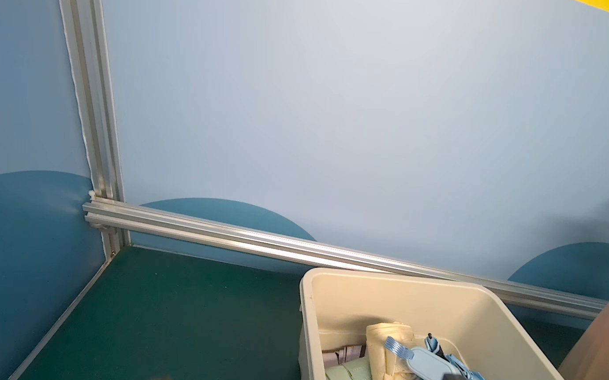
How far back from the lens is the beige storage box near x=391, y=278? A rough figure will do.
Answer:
38 centimeters or so.
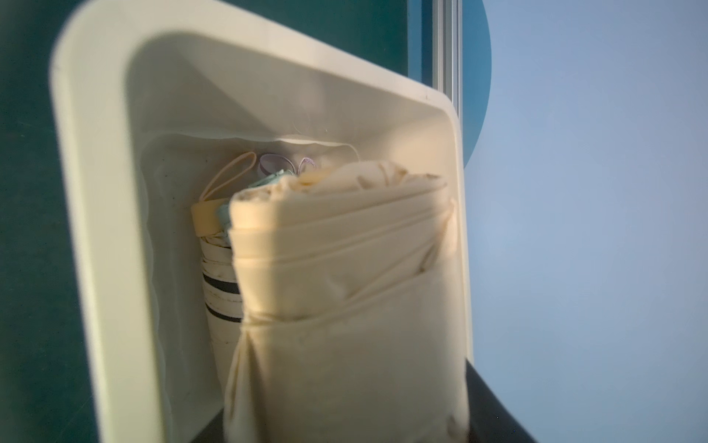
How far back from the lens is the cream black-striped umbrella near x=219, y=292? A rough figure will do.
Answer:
18 centimeters or so.
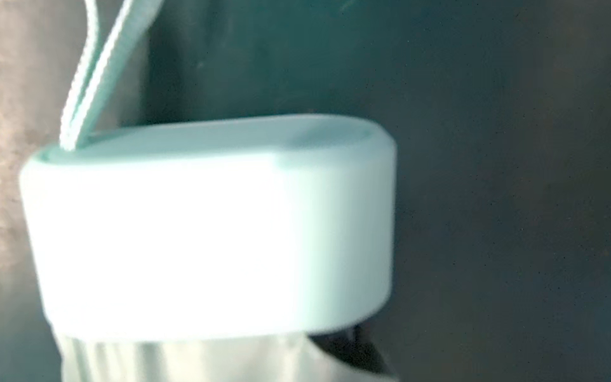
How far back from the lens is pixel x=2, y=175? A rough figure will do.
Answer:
8 centimeters or so.
